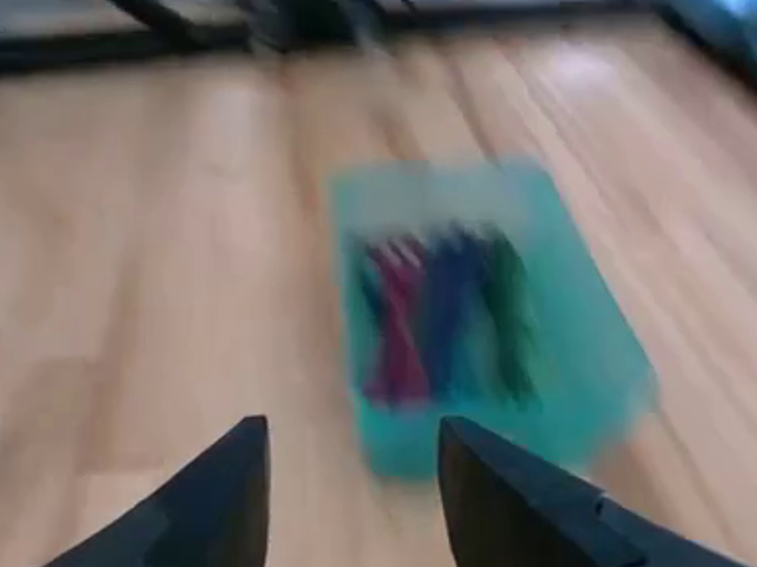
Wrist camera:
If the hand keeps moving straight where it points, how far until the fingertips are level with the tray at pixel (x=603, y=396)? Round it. 15 cm
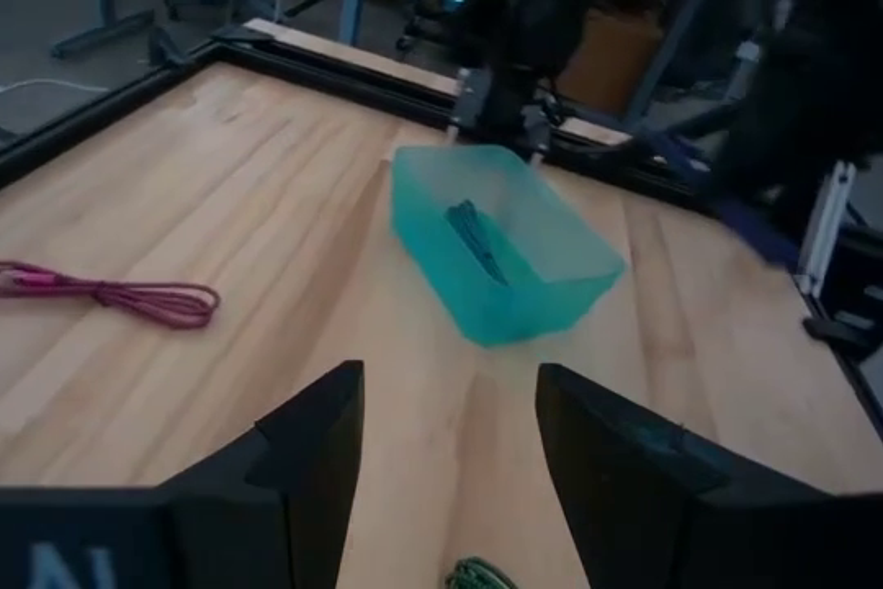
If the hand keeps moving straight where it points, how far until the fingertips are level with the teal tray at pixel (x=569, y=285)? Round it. 27 cm
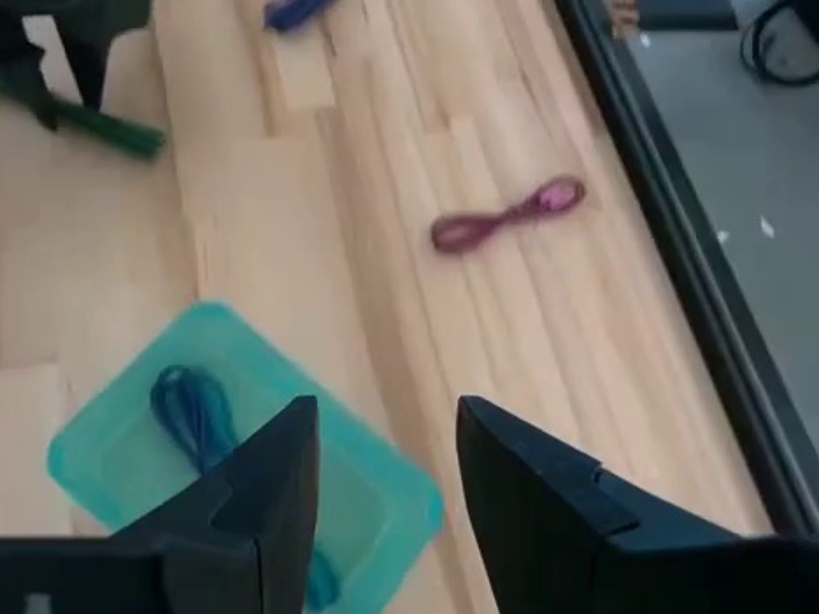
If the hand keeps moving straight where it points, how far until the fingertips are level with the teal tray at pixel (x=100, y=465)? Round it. 20 cm
